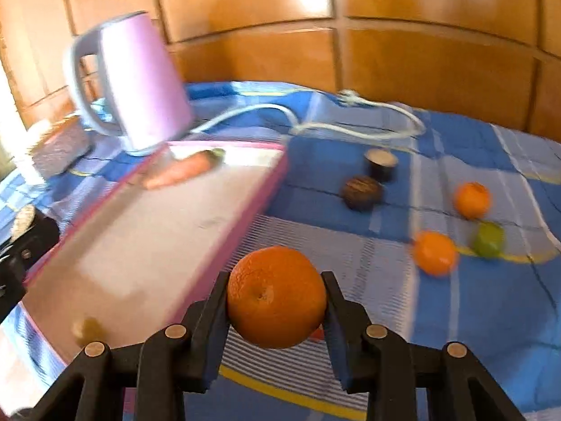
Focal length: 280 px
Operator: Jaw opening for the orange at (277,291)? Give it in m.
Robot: The orange at (277,291): about 0.037m.
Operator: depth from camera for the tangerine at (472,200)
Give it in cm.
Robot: Roughly 22.2cm from the viewpoint.
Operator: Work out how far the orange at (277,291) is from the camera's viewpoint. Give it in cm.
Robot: 9.2cm from the camera.
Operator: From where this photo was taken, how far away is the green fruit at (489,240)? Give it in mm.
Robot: Close to 186mm.
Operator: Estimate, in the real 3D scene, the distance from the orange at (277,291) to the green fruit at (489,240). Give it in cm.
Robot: About 20.8cm.
